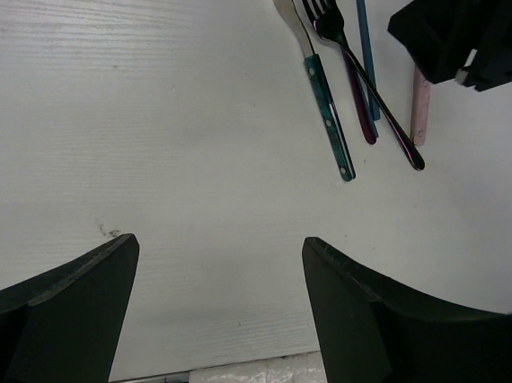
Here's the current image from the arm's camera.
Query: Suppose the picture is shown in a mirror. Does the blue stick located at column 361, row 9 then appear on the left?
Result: yes
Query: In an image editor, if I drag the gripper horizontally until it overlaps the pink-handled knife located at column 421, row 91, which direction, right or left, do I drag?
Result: right
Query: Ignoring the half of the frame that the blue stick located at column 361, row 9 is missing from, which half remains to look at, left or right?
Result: right
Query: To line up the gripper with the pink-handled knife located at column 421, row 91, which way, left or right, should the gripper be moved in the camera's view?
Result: right
